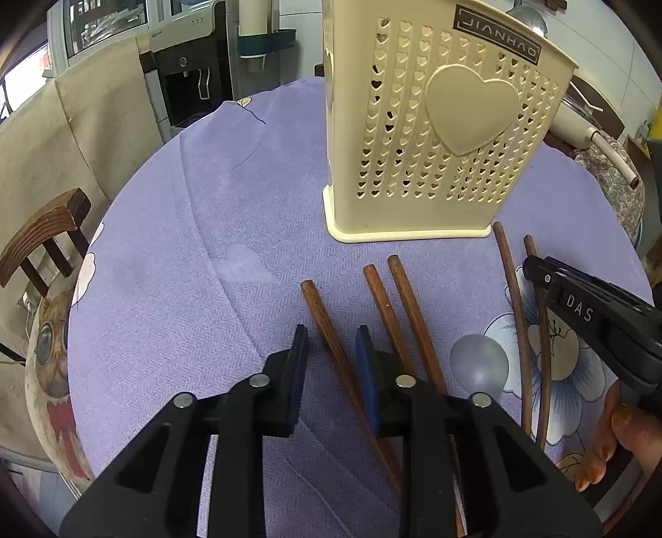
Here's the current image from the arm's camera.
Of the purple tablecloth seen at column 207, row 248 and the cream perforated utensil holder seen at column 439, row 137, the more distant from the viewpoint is the purple tablecloth.
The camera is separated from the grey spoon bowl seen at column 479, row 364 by 0.119 m.
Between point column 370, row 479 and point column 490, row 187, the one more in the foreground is point column 370, row 479.
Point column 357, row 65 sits 0.076 m from the camera.
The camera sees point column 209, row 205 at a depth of 0.185 m.
